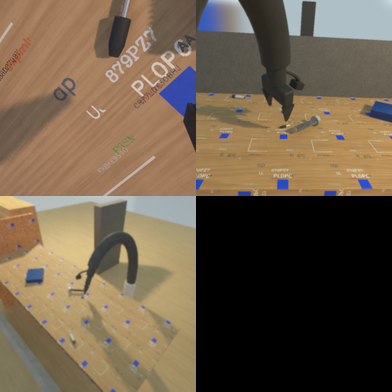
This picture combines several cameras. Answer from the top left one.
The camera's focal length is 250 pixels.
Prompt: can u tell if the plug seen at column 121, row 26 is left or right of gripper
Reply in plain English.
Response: For alignment with the plug seen at column 121, row 26, the direction of travel is right.

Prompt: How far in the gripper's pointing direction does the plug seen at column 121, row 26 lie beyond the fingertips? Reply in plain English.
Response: In the pointing direction, the distance still to close between the jaws and the plug seen at column 121, row 26 is 5.6 cm.

